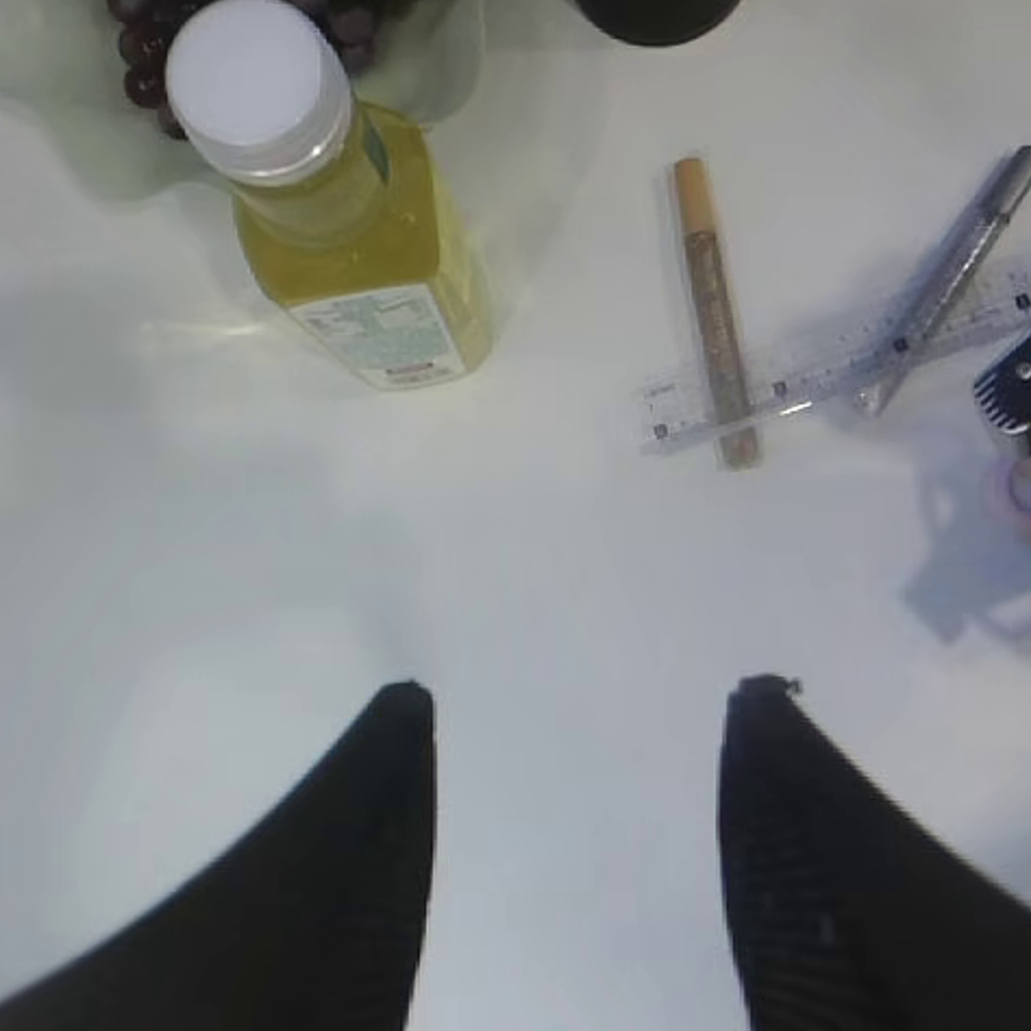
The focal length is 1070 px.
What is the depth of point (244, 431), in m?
0.445
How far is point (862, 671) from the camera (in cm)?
41.5
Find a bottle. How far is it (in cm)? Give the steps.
Position in the image: (351, 238)
Edges: (240, 237), (424, 147)
Span in pixels = √((424 - 240)² + (237 - 147)²) = 205 px
True span ≈ 5.9 cm
Distance = focal length · true span / span in pixels = 1070 · 5.9 / 205 = 30.8 cm
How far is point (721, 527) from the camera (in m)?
0.426
